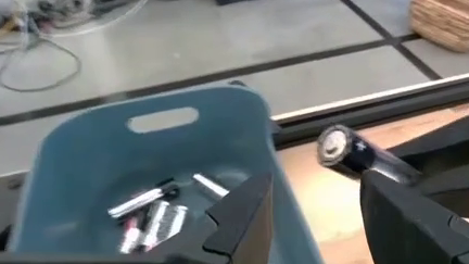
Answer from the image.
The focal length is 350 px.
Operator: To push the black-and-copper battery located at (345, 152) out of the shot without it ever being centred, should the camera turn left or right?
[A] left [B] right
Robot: A
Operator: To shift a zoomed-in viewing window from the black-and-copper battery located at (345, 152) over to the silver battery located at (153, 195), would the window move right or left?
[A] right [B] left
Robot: B
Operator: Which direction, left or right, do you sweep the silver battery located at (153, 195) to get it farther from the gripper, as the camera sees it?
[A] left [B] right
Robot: A
